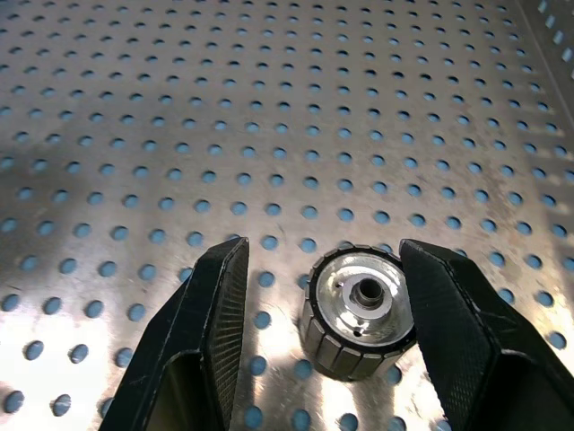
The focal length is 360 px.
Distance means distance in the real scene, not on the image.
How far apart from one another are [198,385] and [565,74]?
0.867ft

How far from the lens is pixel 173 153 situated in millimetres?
170

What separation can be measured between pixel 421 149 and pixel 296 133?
0.063m

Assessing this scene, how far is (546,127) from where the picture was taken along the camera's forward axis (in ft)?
0.632

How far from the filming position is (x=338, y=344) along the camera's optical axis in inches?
4.10

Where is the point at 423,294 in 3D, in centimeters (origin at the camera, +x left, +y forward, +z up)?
(-3.7, 9.0, -1.9)

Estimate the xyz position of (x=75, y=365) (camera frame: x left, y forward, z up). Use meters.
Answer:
(0.071, 0.122, -0.051)

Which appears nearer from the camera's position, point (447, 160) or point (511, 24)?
point (447, 160)

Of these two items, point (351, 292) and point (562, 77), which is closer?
point (351, 292)

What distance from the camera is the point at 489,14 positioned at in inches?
9.53

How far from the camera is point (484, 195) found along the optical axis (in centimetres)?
16.6

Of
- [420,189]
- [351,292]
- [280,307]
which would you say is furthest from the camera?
[420,189]

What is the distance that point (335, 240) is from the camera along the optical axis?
0.151 metres

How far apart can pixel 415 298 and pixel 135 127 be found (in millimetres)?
152

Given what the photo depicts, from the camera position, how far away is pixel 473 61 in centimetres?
21.7

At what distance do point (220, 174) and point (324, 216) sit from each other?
52 mm

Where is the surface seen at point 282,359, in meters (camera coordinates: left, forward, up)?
(-0.001, 0.126, -0.050)

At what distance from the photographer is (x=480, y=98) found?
20.0 cm

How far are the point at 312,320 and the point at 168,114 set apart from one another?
13.0 cm

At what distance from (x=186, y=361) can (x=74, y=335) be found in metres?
0.091

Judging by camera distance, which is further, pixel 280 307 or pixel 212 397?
pixel 280 307

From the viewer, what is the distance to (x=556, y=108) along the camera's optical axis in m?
0.199

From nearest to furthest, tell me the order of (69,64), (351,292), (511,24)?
(351,292) < (69,64) < (511,24)
